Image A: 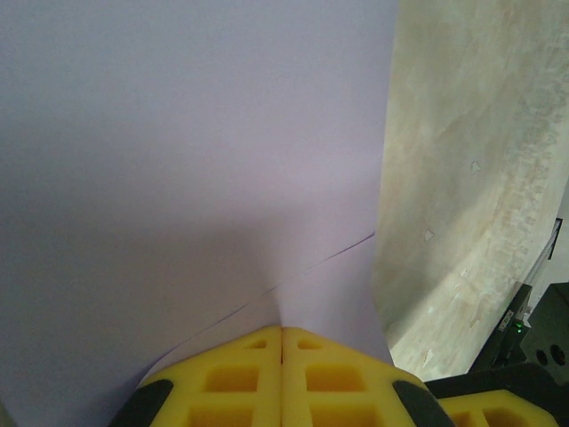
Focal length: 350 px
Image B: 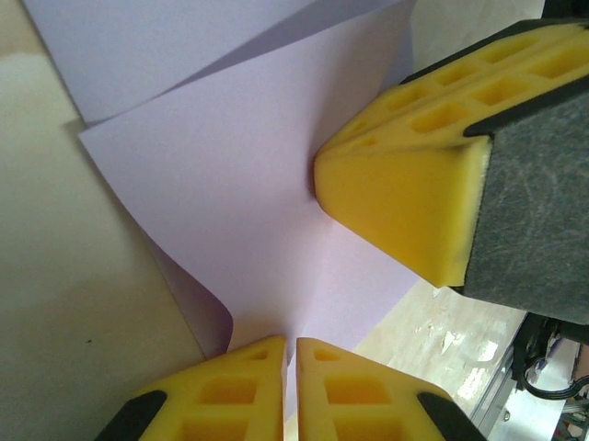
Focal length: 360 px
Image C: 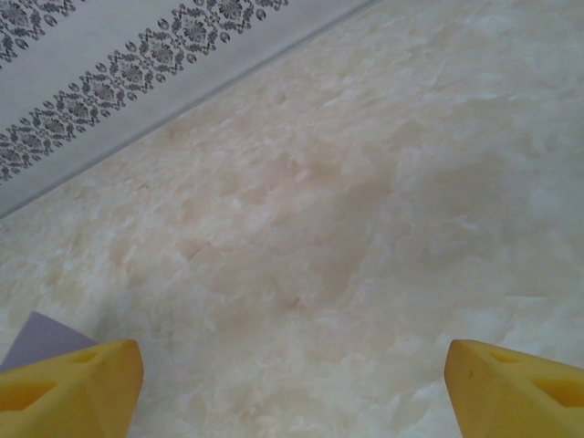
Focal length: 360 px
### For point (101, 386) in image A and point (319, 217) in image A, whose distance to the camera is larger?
Point (319, 217) in image A.

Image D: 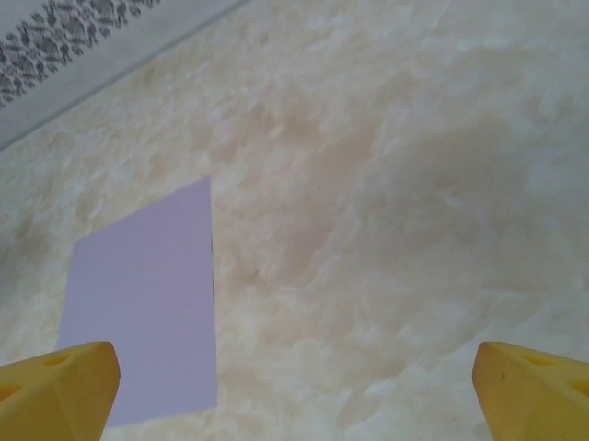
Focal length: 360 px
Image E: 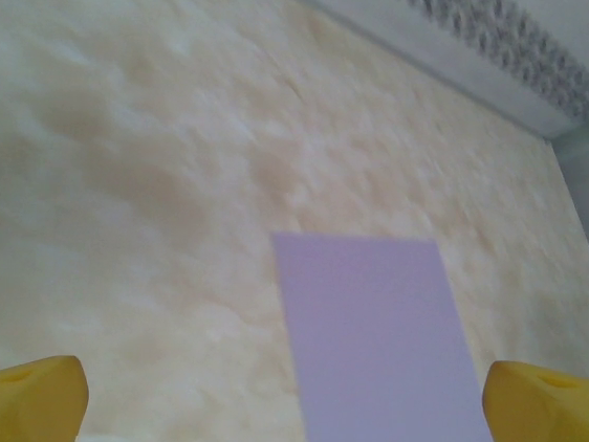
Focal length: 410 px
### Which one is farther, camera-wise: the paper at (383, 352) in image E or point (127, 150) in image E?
The paper at (383, 352) in image E.

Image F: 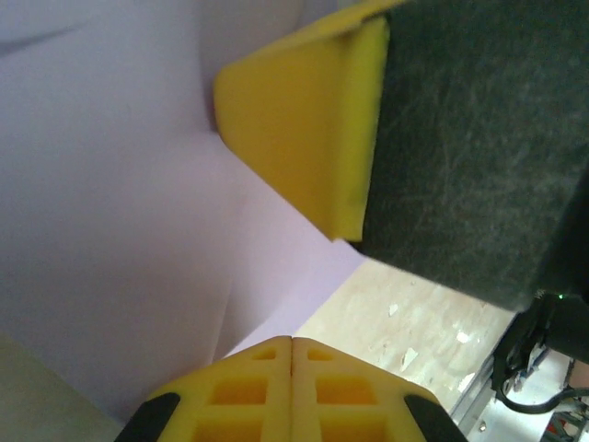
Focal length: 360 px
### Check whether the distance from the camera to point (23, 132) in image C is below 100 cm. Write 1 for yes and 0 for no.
1

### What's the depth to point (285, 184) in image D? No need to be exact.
29 cm.

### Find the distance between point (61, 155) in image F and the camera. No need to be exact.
6 cm.

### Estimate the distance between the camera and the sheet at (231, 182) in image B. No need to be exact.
8 cm.

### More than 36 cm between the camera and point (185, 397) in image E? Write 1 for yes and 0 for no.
0

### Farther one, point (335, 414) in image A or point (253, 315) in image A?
Point (253, 315) in image A.

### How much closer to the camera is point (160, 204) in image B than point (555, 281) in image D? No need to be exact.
11 cm.

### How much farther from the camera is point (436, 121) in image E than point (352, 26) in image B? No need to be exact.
40 cm.

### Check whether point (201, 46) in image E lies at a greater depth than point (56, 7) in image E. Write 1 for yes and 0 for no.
1

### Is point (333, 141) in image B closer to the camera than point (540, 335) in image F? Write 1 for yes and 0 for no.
1

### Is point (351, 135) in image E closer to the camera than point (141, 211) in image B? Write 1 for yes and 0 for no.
0

